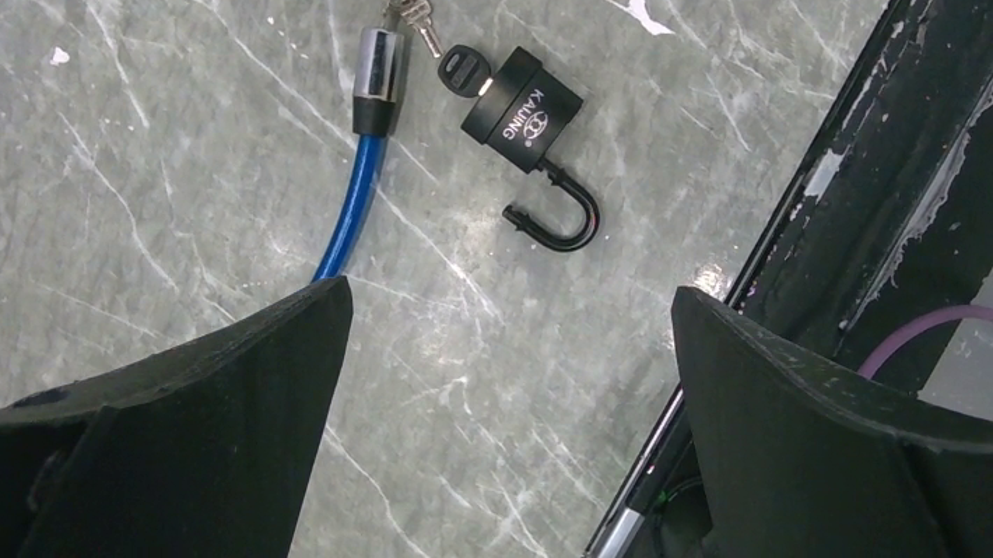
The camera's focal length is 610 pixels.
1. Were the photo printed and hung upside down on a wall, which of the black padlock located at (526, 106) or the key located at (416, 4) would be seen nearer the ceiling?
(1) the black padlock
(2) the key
(1) the black padlock
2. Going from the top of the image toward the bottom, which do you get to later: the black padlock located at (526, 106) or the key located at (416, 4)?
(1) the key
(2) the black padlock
(2) the black padlock
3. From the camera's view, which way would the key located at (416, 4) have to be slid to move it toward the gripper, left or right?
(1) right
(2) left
(1) right
